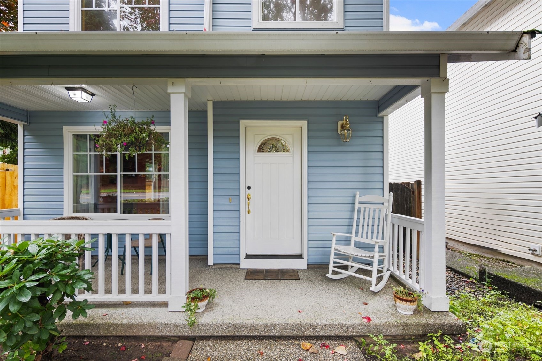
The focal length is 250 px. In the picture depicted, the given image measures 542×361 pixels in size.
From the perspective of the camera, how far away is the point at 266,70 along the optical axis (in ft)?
7.57

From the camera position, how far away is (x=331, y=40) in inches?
80.8

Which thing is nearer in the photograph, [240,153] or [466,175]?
[240,153]

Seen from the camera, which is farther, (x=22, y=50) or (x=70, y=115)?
(x=70, y=115)

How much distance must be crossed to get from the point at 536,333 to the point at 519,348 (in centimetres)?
27

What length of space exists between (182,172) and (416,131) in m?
6.00

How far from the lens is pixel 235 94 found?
10.5 ft

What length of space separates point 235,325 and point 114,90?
9.46ft

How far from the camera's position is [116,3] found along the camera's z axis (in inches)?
135

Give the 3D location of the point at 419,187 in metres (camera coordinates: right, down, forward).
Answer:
(2.29, 0.11, 3.88)

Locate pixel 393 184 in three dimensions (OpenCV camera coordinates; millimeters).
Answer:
(2210, 81, 4547)

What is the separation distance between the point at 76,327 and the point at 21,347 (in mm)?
387

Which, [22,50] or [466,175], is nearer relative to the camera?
[22,50]

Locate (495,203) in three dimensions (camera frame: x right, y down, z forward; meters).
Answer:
(3.72, 0.39, 4.16)

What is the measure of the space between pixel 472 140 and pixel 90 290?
5.96 meters

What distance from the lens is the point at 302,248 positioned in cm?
351

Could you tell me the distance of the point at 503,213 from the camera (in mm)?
4043

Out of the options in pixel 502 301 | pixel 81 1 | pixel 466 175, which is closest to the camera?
pixel 502 301

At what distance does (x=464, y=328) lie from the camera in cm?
211

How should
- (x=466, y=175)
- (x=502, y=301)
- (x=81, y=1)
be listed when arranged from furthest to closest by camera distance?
(x=466, y=175) > (x=81, y=1) > (x=502, y=301)

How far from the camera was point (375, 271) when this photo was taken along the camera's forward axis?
2.67 m

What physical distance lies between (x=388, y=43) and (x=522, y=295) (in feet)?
9.83

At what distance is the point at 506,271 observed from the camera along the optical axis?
3174 mm
